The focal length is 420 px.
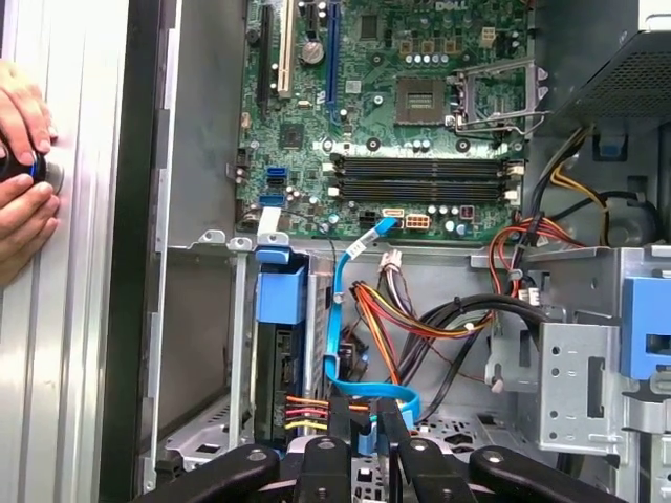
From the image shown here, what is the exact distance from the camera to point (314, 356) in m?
0.232

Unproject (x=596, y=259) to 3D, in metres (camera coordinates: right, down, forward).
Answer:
(0.138, 0.001, 0.217)

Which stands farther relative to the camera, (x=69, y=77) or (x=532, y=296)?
(x=69, y=77)

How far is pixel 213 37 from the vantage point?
12.79 inches

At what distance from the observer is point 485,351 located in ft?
1.167

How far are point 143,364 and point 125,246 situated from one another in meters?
0.062

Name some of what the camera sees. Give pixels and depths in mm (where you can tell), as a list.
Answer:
- disk (280, 357): 224 mm
- blue data cable (338, 315)

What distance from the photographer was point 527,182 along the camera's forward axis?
344 mm

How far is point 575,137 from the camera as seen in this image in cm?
32.2

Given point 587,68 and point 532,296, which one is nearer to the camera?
point 587,68

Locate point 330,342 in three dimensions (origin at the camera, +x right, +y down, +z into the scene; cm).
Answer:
(-0.3, 6.0, 29.1)

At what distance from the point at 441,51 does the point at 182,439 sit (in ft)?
1.159

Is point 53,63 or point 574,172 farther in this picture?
point 53,63

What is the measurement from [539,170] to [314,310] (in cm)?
24.0

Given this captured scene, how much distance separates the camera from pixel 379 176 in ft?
1.152

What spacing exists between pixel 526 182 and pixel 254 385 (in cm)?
27.0

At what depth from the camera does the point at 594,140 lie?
0.342m

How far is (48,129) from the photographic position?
0.404 meters
